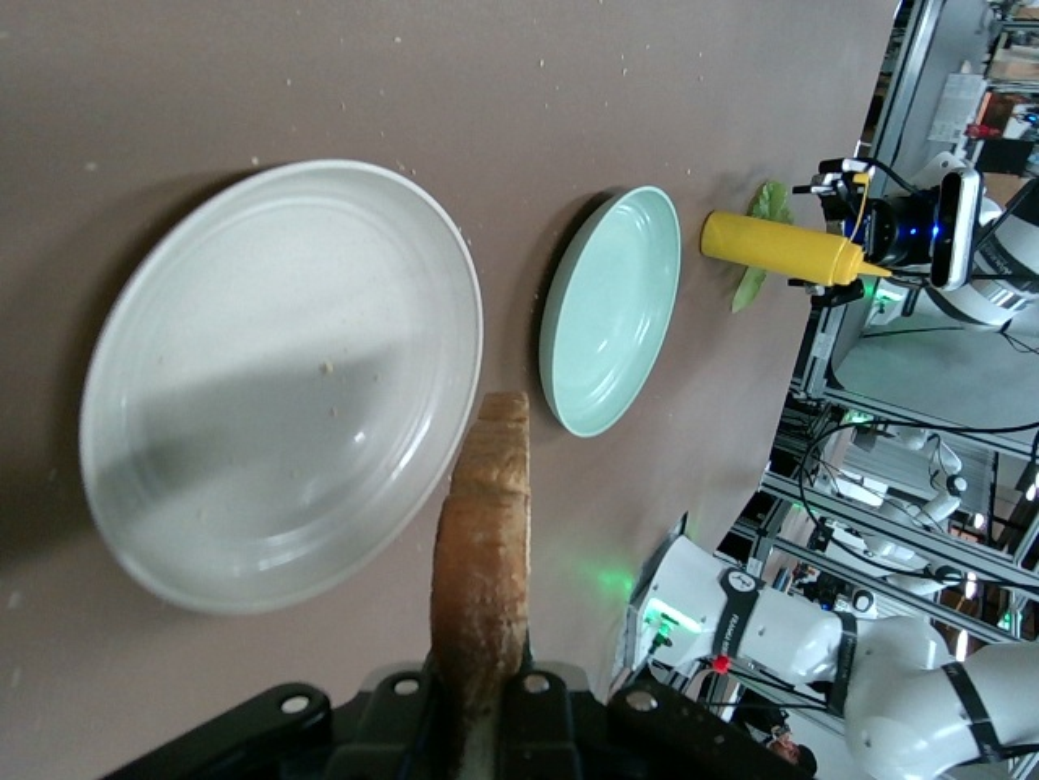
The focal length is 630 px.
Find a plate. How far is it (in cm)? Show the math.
Pixel: (283, 374)
Endpoints: (113, 553), (449, 218)
Size in pixels = sqrt((449 - 113)**2 + (553 - 218)**2) = 474 px
True size ~ 19.2 cm
Depth = focal length * true size / size in pixels = 630 * 19.2 / 474 = 25.5 cm
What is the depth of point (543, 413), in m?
0.493
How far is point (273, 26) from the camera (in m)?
0.227
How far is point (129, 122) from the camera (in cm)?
19.9
